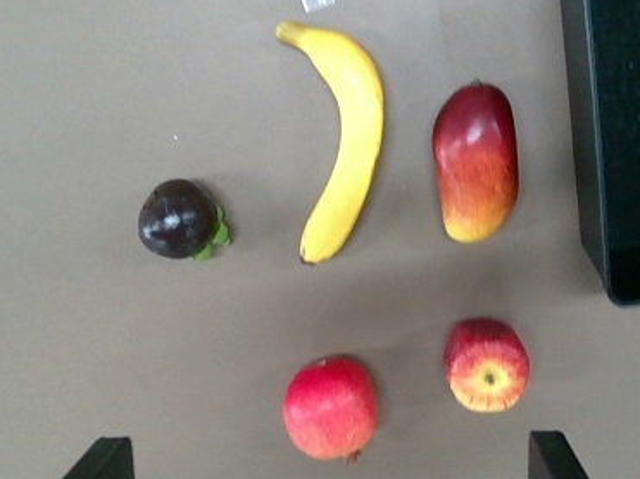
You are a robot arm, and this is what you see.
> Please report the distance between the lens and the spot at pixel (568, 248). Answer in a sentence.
The z-distance from the camera to the spot at pixel (568, 248) is 54.0 cm.
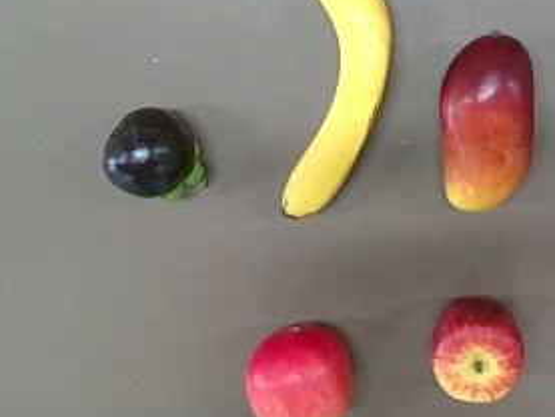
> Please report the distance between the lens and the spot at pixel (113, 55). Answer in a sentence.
The z-distance from the camera to the spot at pixel (113, 55) is 58.2 cm.
